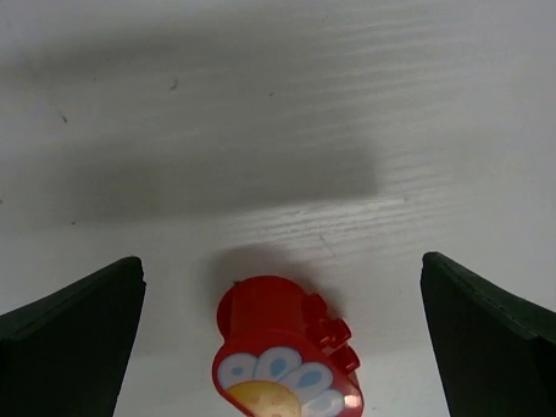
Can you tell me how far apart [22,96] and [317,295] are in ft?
0.401

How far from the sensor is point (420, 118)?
0.538ft

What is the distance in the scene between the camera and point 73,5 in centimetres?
14.3

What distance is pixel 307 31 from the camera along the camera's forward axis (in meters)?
0.150

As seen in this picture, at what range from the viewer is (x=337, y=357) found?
17.1 centimetres

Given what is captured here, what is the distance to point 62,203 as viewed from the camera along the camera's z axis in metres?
0.170

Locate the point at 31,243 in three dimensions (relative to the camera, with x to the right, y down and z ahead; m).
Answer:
(-0.088, 0.012, 0.176)

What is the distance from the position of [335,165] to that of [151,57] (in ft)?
0.230

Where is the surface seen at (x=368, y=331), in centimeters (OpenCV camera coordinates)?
(3.8, 5.2, 20.2)

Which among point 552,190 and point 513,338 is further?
point 552,190

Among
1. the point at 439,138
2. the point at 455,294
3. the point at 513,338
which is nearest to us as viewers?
the point at 513,338

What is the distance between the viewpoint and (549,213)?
0.601ft

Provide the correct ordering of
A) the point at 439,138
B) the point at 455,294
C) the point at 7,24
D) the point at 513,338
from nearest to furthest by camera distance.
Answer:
the point at 513,338
the point at 455,294
the point at 7,24
the point at 439,138

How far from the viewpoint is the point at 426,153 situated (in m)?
0.169

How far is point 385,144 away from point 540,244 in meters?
0.081

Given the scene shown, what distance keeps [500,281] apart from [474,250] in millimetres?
21

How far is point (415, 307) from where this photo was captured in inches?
7.80

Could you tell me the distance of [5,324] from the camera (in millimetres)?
94

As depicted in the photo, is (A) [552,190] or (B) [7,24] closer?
(B) [7,24]

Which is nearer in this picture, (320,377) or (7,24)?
(7,24)

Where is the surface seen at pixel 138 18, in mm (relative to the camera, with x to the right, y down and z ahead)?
(-42, -57, 146)

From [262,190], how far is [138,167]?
43 mm
